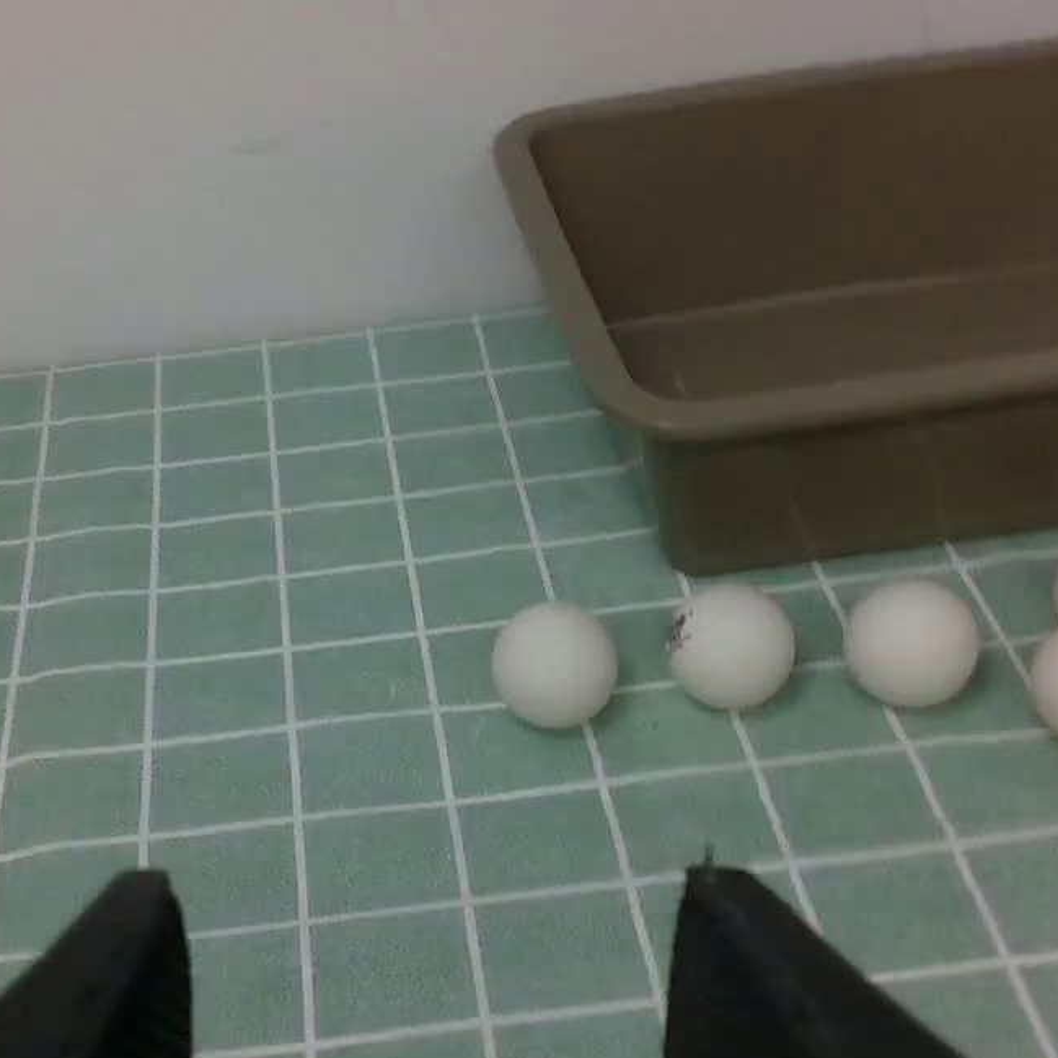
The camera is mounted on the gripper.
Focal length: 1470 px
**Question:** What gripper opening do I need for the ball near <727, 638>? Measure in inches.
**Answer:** approximately 1.5 inches

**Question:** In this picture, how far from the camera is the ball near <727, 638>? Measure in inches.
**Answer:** approximately 17.8 inches

